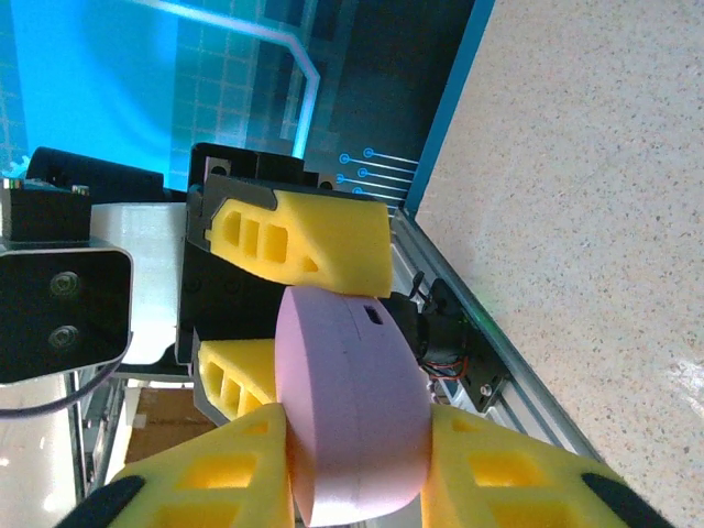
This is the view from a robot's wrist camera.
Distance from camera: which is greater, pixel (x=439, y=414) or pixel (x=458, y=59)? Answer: Pixel (x=458, y=59).
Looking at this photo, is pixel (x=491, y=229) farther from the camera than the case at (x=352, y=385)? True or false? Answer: True.
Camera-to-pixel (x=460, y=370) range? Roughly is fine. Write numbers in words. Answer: Five hundred forty-four millimetres.
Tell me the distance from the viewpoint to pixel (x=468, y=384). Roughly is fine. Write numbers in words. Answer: Five hundred thirty-six millimetres.
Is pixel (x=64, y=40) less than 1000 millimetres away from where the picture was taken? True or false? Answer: True.
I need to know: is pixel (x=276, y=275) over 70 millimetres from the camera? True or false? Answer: True.
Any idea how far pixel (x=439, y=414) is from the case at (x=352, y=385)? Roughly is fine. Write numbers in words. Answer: Nineteen millimetres.
